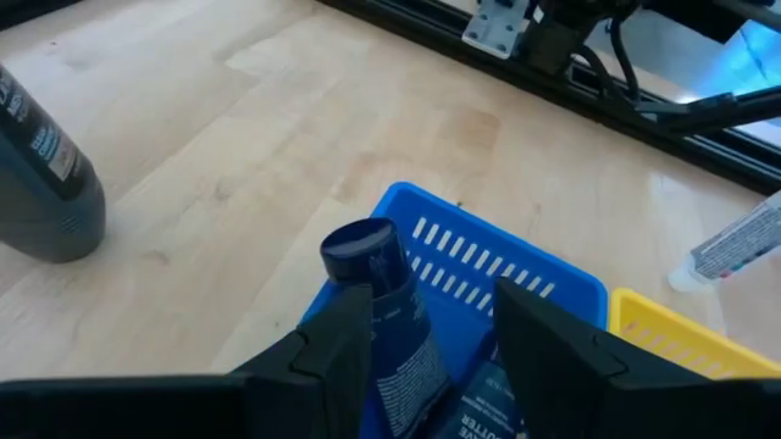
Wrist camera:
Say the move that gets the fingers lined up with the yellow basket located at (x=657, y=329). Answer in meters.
right by 0.113 / down by 0.054

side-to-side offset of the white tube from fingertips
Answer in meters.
right by 0.197

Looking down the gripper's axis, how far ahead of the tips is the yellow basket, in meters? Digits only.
0.059

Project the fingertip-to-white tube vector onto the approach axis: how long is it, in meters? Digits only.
0.115

